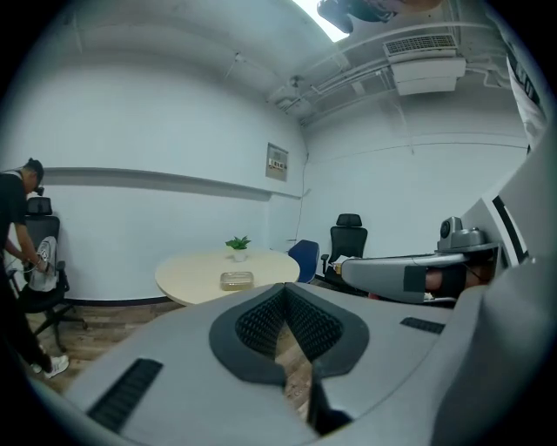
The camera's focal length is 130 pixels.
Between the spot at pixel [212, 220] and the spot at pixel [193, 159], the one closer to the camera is the spot at pixel [193, 159].
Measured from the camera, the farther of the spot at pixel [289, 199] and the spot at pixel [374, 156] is the spot at pixel [289, 199].
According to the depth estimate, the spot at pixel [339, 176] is 1.93 meters from the camera.
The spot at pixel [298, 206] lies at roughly 2.40 meters from the camera.
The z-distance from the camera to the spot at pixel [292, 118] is 2.17 meters.
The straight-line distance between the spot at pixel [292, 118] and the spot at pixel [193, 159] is 2.03 meters.
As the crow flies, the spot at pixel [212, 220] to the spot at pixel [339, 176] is 1.95 meters.
